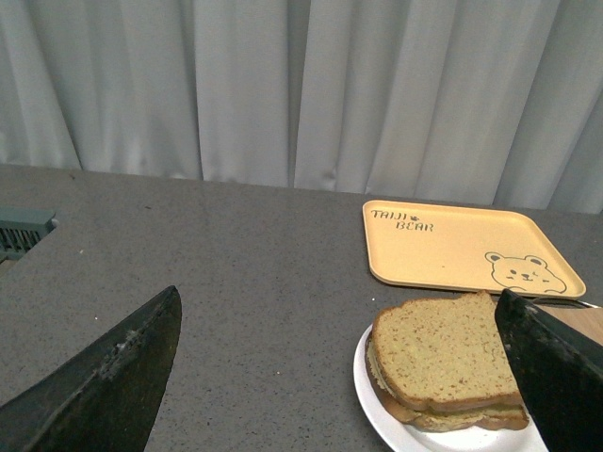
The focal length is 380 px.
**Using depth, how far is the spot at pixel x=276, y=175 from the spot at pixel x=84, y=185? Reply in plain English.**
Measured point to point, the spot at pixel x=276, y=175 and the spot at pixel x=84, y=185 are 37.9 centimetres apart.

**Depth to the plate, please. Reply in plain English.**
The plate appears at a camera distance of 36.0 centimetres.

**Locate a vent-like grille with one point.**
x=19, y=231

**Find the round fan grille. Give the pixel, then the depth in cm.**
The camera can't see the round fan grille from here.

